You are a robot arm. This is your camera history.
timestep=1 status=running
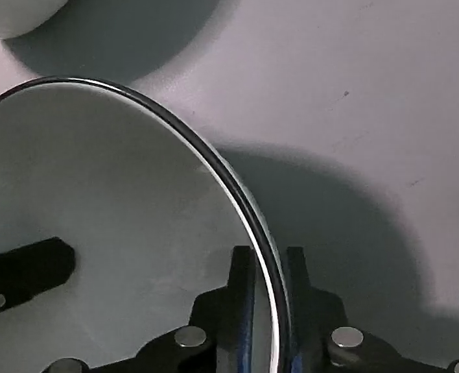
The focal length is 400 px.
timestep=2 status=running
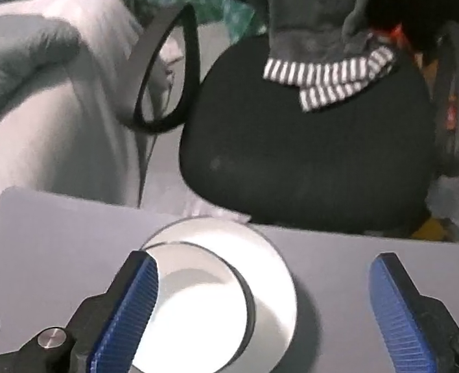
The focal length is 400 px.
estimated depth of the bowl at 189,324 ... 11.7 inches
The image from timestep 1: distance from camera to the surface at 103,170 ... 5.2 inches
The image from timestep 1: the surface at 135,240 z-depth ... 5.8 inches
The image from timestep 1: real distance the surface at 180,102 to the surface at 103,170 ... 1.6 inches
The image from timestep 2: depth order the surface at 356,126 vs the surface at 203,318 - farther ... the surface at 356,126
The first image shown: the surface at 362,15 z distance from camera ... 5.1 inches
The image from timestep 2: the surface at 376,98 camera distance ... 27.4 inches
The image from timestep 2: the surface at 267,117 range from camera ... 29.0 inches
